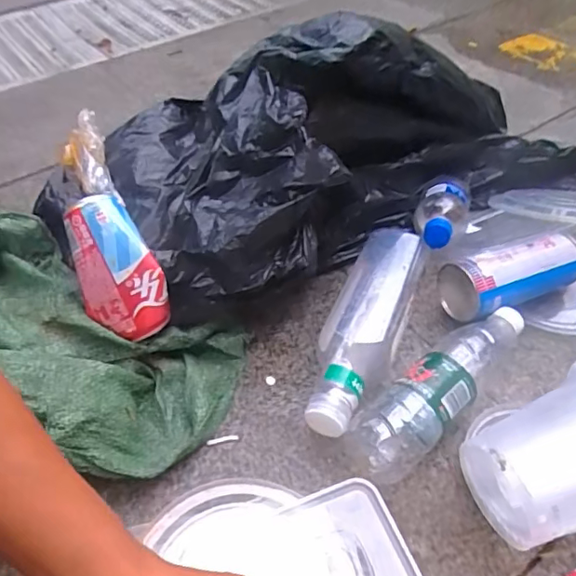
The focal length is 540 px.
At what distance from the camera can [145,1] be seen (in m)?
1.37

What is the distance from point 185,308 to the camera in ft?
1.82

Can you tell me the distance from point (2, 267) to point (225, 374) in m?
0.27

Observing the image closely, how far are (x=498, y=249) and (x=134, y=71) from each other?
81.0 cm

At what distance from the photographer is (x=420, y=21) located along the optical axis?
4.230 feet

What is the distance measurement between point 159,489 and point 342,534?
172mm

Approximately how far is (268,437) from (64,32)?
3.846 feet

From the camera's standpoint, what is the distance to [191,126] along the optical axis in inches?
25.90

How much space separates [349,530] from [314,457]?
0.09 m

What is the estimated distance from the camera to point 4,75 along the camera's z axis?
1137 mm

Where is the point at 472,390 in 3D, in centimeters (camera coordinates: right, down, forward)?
(16.8, 9.3, 50.0)

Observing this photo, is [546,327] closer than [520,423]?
No

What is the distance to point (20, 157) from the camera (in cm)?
86.3

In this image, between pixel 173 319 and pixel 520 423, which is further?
pixel 173 319

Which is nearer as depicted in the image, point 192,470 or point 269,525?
point 269,525

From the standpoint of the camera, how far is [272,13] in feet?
4.00

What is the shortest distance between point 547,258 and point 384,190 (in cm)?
21.3

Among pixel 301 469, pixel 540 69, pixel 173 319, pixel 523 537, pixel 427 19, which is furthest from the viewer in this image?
pixel 427 19

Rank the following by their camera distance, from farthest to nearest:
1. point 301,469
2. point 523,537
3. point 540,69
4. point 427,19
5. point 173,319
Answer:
1. point 427,19
2. point 540,69
3. point 173,319
4. point 301,469
5. point 523,537

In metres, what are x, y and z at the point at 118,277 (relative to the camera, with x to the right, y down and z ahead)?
(-0.162, -0.010, 0.517)

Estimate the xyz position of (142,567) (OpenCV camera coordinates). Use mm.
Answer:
(-72, 138, 271)

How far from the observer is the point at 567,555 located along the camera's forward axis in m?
0.45

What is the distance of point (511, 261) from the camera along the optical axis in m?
0.58
